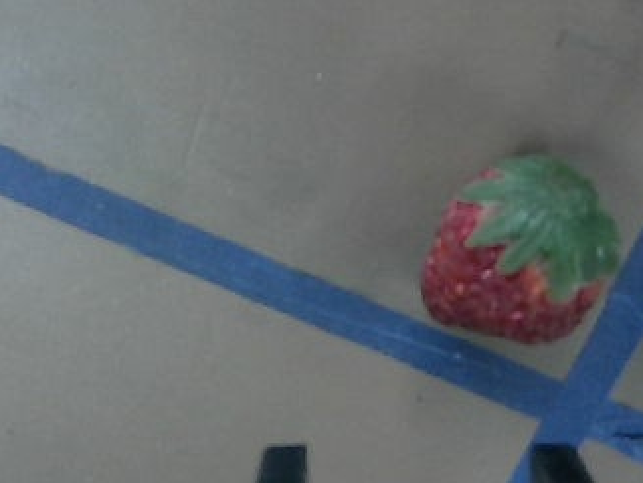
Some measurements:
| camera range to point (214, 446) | 200 millimetres |
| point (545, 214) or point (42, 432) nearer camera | point (545, 214) |
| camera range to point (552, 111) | 172 millimetres |
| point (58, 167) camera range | 182 millimetres |
